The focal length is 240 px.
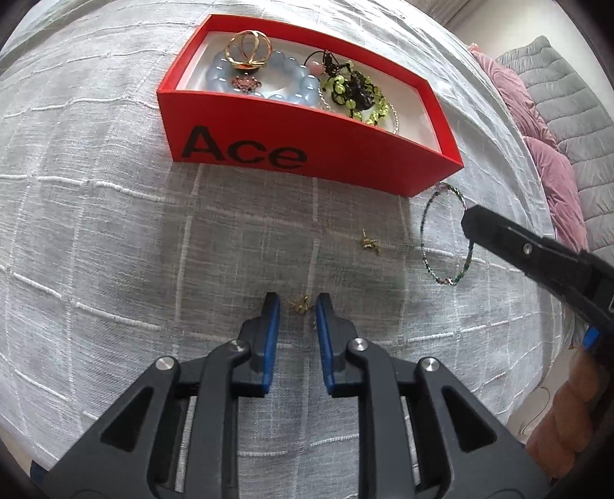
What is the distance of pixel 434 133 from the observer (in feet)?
0.47

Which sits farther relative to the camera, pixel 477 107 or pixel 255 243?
pixel 477 107

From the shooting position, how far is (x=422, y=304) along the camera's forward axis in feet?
0.52

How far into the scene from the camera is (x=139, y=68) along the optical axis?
124mm

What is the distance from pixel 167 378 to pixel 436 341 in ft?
0.61

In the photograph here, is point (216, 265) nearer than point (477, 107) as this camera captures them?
Yes

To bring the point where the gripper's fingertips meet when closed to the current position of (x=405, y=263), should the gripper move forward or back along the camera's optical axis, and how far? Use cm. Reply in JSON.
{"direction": "forward", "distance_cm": 2.8}

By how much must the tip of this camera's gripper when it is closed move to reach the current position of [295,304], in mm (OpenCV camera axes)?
(-1, 0, -3)

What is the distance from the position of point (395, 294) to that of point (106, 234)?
186mm

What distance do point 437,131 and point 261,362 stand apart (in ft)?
0.61

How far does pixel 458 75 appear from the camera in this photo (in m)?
0.39

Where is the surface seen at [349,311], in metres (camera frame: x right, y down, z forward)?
(0.031, 0.042, 0.137)

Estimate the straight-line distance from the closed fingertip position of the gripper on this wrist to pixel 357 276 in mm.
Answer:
42

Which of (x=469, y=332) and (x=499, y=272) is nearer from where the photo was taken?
(x=469, y=332)

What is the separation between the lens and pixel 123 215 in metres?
0.11

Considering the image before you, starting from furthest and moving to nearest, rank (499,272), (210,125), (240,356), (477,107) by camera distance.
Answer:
(477,107) > (499,272) > (210,125) > (240,356)

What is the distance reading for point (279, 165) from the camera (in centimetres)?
13.6

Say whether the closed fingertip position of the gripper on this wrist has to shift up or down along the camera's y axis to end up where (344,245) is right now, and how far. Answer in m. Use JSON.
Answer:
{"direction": "up", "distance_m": 0.033}

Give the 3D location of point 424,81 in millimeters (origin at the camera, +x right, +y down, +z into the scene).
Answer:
(107, -135, 144)

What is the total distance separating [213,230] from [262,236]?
0.090 feet

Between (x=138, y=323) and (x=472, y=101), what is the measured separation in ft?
2.02

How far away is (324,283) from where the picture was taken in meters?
0.14

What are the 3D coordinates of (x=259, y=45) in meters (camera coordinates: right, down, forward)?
(-0.024, -0.124, 0.110)

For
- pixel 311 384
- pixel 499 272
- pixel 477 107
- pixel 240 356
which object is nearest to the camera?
pixel 240 356

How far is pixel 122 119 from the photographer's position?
0.371 feet

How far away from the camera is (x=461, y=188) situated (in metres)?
0.21

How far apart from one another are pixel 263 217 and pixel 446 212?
0.565 feet
